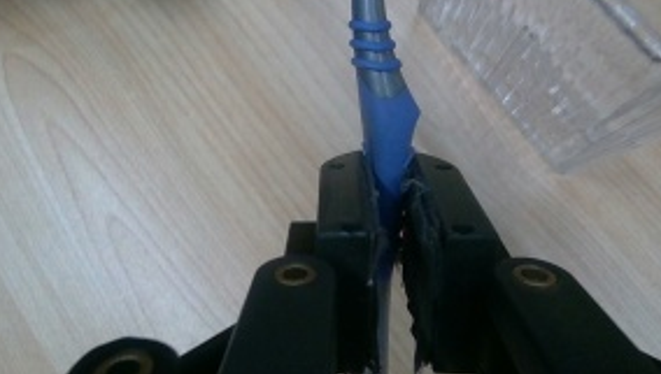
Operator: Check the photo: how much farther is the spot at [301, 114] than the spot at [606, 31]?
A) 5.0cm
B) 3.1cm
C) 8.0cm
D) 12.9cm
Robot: C) 8.0cm
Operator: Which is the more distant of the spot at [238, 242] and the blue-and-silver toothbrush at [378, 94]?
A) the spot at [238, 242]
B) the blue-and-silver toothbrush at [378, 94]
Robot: A) the spot at [238, 242]
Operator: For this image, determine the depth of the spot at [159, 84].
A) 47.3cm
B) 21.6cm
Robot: B) 21.6cm
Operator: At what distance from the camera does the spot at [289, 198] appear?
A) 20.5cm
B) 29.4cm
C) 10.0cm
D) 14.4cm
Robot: A) 20.5cm
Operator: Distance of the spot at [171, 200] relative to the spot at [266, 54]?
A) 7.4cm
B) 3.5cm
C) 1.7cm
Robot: A) 7.4cm
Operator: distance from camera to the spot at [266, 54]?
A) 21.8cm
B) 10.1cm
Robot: A) 21.8cm
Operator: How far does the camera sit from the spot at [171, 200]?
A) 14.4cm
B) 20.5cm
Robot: B) 20.5cm
